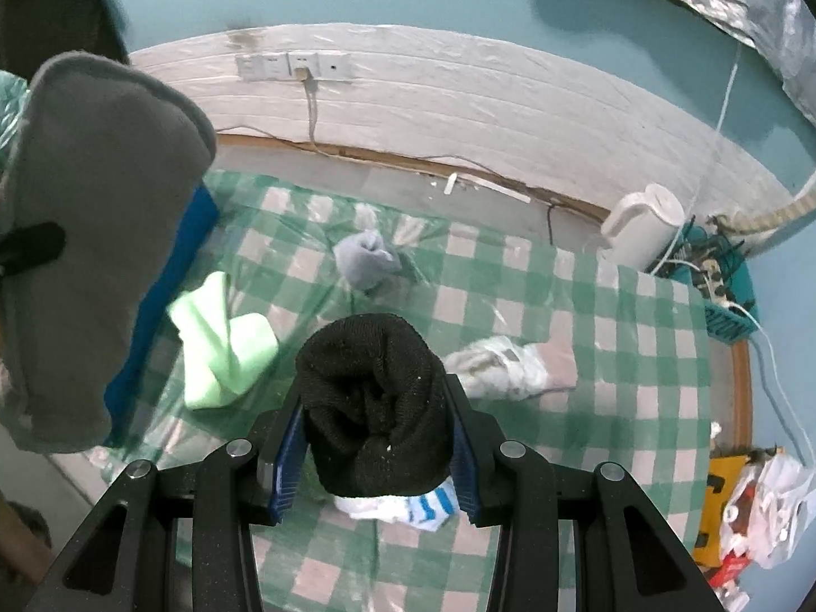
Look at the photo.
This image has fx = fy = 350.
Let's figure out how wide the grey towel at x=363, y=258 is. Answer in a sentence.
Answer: To fit around the grey towel at x=363, y=258, the fingers should spread 1.8 inches.
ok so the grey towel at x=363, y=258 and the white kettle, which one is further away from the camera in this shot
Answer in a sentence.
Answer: Between the grey towel at x=363, y=258 and the white kettle, the more distant from the lens is the white kettle.
